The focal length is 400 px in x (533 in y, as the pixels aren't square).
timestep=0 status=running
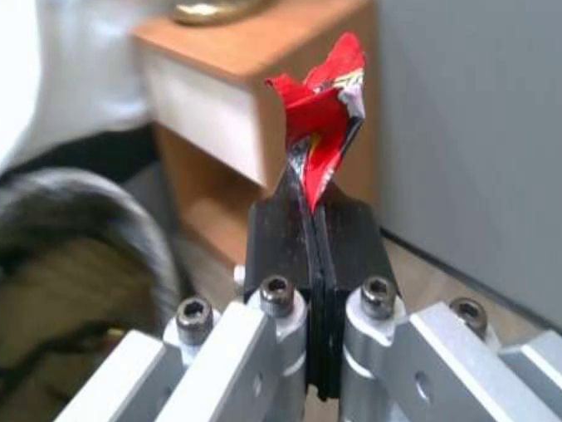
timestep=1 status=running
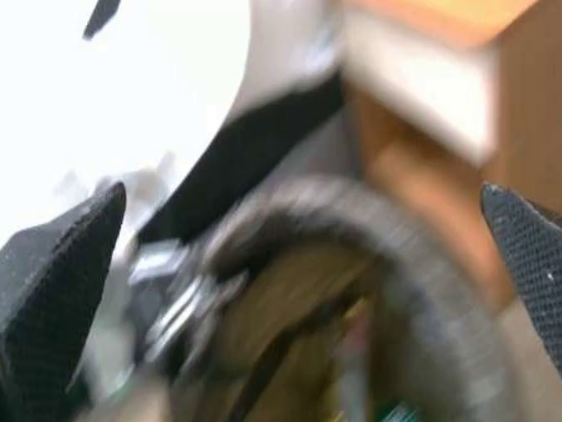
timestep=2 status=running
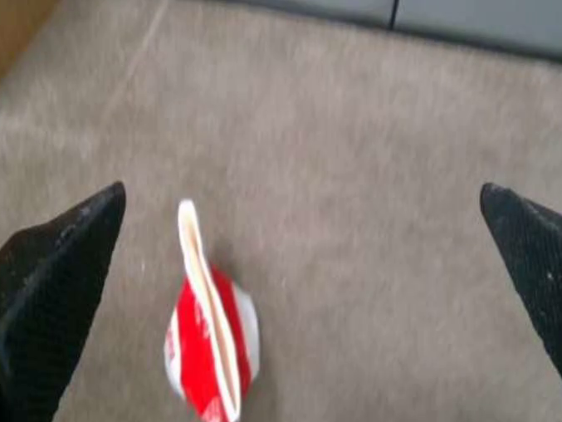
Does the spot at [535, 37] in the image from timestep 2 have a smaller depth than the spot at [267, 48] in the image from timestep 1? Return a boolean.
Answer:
True
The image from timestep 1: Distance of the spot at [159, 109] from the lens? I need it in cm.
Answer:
62 cm.
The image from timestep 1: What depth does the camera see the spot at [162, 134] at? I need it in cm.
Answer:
63 cm.
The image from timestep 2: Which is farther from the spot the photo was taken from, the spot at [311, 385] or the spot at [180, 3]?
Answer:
The spot at [180, 3].
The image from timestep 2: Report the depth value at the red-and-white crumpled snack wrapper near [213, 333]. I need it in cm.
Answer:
33 cm.
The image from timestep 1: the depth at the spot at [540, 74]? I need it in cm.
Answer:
54 cm.
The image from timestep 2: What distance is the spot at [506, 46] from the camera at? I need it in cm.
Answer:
62 cm.
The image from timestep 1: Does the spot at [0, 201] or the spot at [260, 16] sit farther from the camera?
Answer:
The spot at [260, 16].
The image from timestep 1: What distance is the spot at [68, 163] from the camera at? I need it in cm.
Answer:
61 cm.
